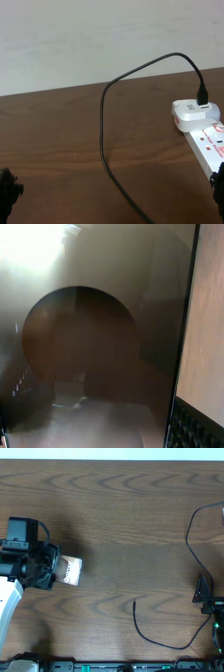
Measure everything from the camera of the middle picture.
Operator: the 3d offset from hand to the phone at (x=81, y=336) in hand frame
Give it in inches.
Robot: 0.1 in left, then 1.4 in up, then 0.1 in forward
